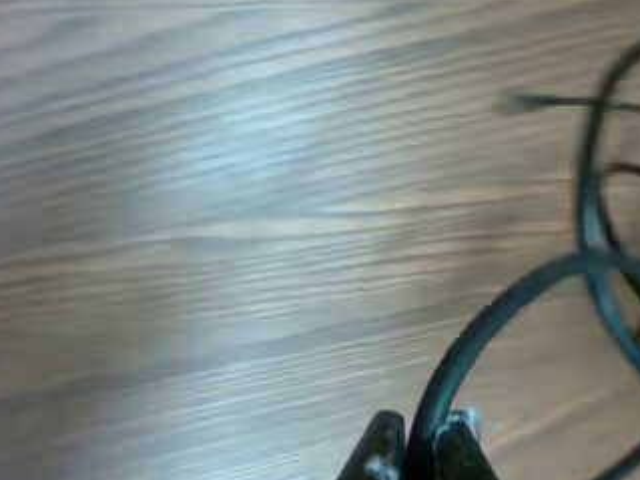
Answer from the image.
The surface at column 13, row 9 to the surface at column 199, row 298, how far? Estimated: 17.8 cm.
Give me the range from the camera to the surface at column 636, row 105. I'd estimate 44.7 cm.
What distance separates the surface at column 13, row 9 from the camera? Somewhere near 35.8 cm.
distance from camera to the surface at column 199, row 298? About 38.9 cm.
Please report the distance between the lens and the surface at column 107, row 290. 37.7 cm or so.
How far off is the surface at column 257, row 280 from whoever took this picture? The camera is 39.5 cm from the surface at column 257, row 280.
